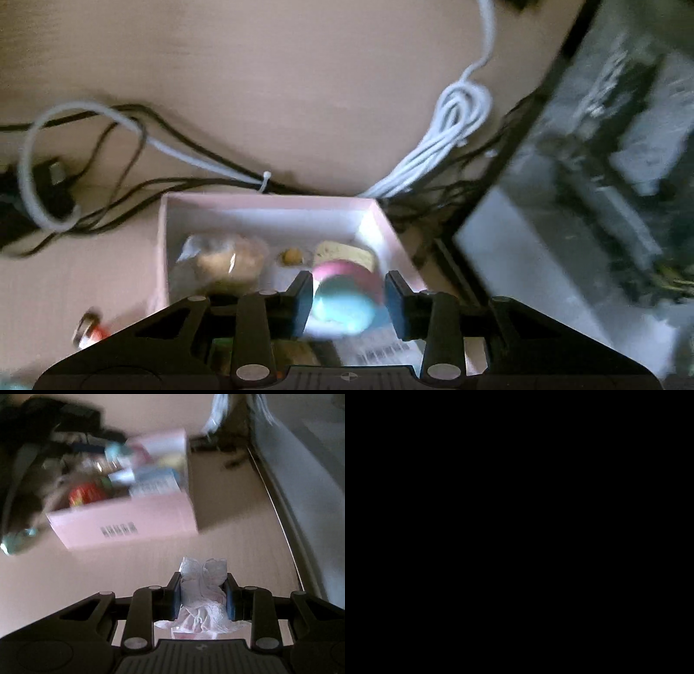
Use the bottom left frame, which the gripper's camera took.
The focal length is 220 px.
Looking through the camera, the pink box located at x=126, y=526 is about 11.1 in away.
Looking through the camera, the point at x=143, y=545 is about 11.4 in away.
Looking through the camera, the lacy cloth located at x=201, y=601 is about 4.7 in away.
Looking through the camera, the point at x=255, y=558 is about 9.4 in away.
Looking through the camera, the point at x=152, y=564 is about 10.5 in away.
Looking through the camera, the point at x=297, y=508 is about 8.2 in away.
